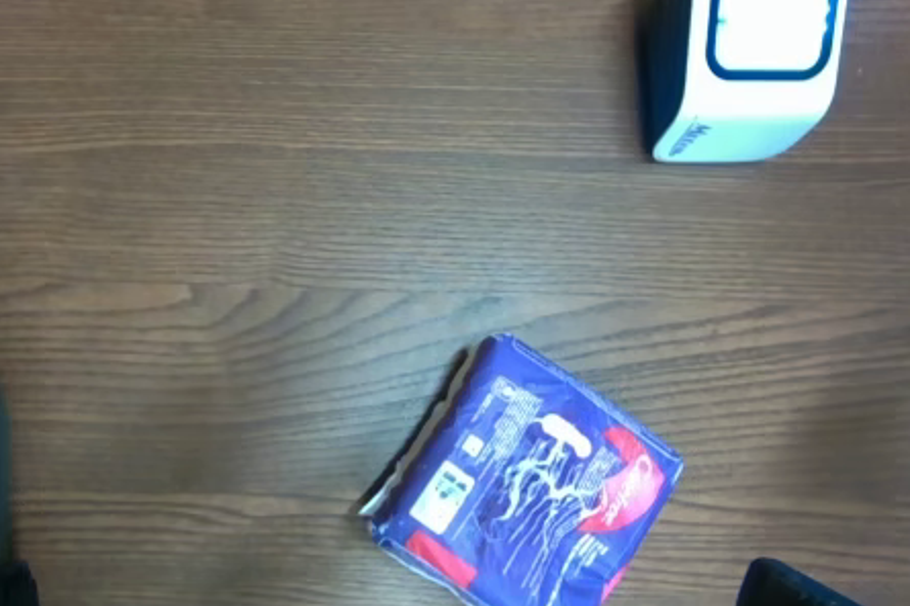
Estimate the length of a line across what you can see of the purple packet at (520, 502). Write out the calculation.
Physical size ≈ 12.6 cm
Edges: (458, 597), (594, 392)
Apparent size = √((594 − 458)² + (597 − 392)²) = 246 px
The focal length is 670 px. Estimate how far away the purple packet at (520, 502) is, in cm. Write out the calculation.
Depth = focal length × physical size ÷ apparent size = 670 × 12.6 ÷ 246 = 34.3 cm
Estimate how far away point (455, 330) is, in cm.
40.8
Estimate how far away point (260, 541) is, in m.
0.387
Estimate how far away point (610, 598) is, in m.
0.396
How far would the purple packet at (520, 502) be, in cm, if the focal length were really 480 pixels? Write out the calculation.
Depth = focal length × physical size ÷ apparent size = 480 × 12.6 ÷ 246 = 24.6 cm
